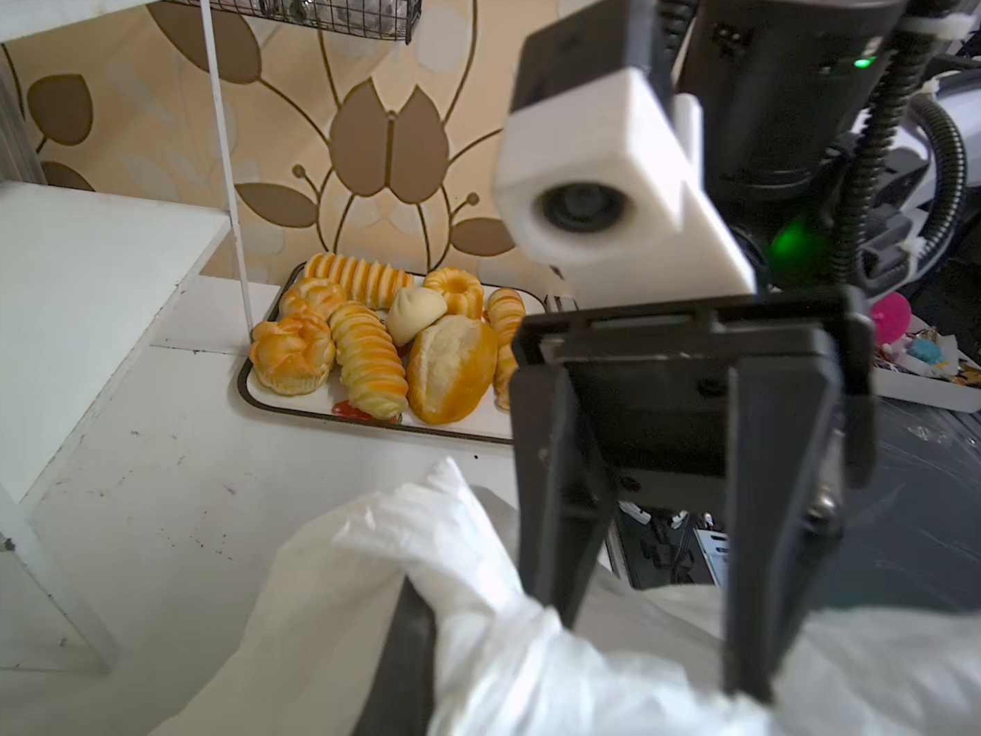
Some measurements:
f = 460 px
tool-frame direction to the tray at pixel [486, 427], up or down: down
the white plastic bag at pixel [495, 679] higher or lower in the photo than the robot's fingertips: lower
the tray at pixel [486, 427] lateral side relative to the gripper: right
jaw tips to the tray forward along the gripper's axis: 323 millimetres
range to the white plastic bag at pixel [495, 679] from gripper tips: 31 millimetres
